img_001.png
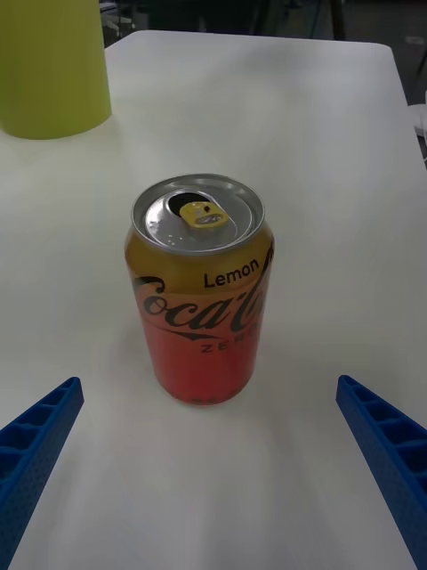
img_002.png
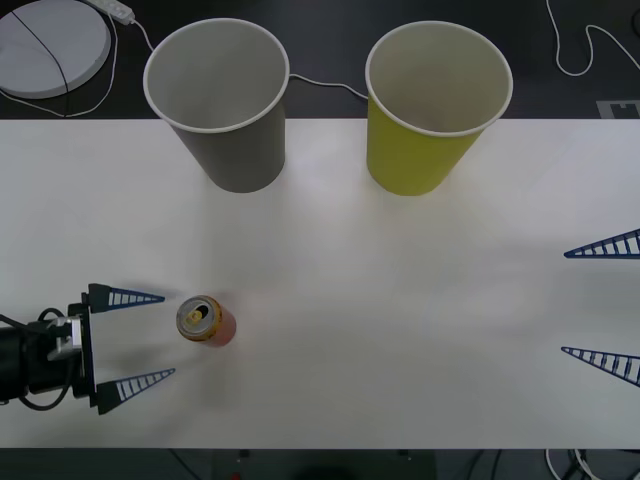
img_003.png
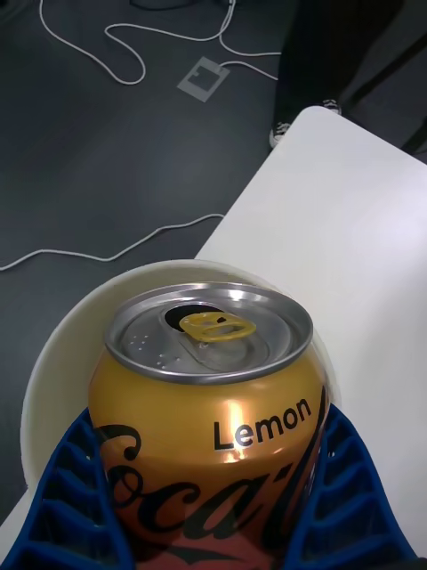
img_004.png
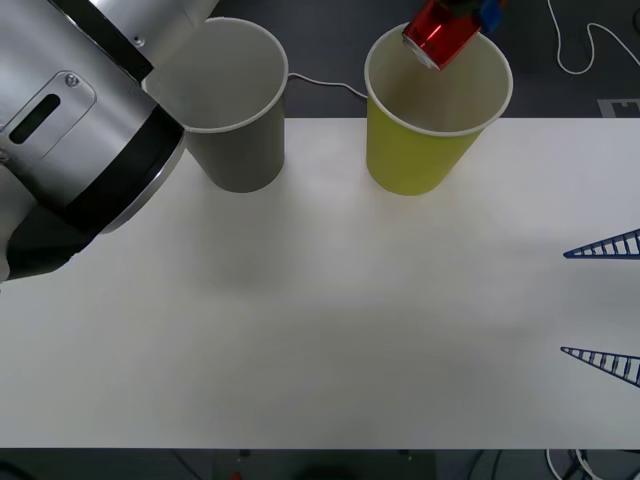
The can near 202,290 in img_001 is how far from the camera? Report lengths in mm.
around 135 mm
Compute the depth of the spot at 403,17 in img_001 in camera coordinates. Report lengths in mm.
around 3403 mm
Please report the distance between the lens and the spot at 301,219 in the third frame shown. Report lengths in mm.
around 552 mm
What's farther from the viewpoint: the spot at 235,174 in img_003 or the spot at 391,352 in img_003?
the spot at 235,174 in img_003
